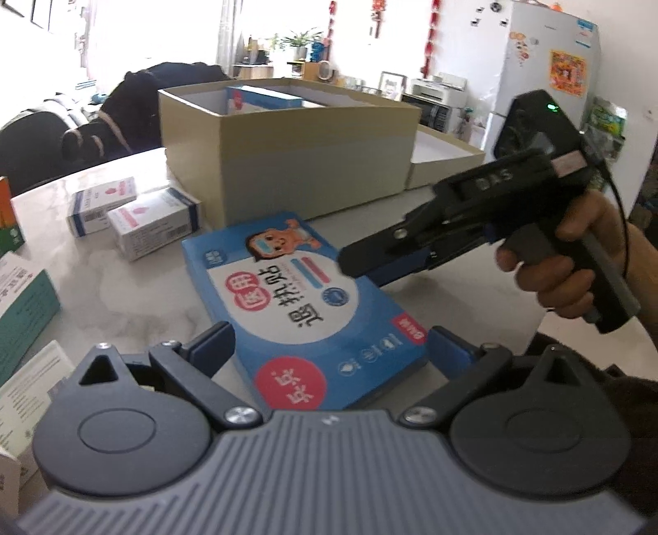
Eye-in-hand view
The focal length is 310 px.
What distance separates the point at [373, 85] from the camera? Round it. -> About 2.7 m
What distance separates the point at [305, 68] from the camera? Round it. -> About 3.0 m
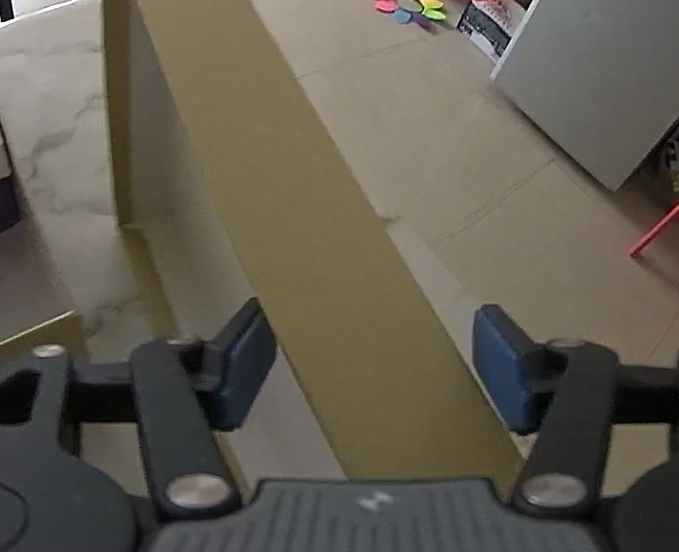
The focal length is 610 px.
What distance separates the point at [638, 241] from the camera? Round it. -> About 1.6 m
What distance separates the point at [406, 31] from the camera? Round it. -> About 1.9 m
